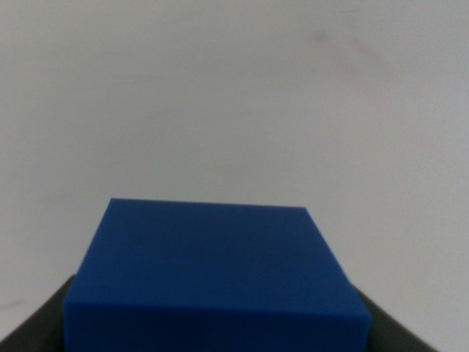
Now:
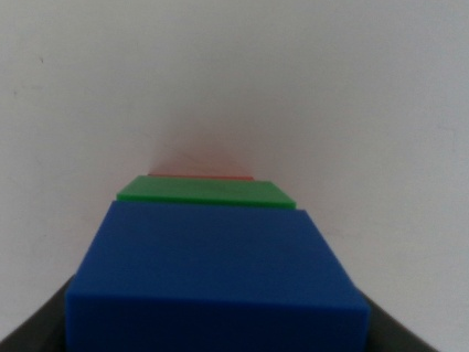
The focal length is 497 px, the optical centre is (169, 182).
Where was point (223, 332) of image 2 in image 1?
moved
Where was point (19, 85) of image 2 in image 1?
out of view
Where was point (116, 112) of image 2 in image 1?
out of view
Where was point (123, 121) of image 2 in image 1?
out of view
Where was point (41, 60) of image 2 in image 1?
out of view
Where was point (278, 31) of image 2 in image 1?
out of view
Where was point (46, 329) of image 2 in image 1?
on the gripper
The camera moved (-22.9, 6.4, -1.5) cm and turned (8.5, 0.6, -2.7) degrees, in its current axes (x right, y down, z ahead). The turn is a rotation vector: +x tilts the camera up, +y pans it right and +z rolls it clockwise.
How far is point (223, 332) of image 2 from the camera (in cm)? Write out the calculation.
Same point in image 1: it moved, so can't triangulate
Depth ≈ 9.5 cm
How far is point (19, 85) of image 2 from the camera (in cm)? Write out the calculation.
Same point in image 1: out of view, so can't triangulate
Depth ≈ 23.4 cm
